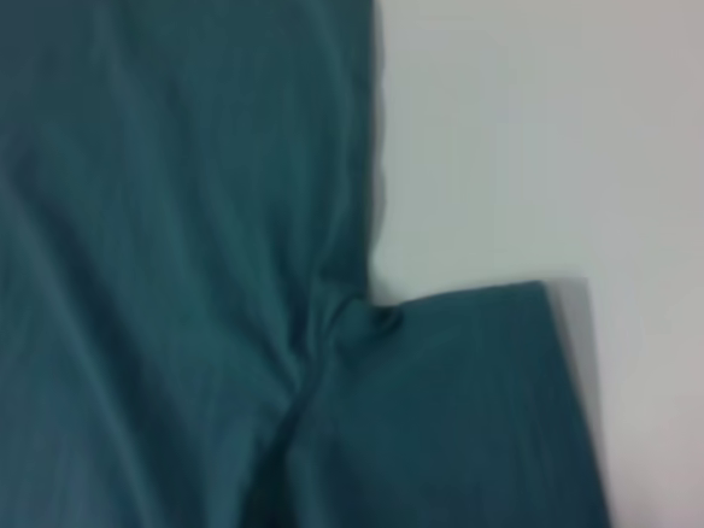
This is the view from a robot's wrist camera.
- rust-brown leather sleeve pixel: not found
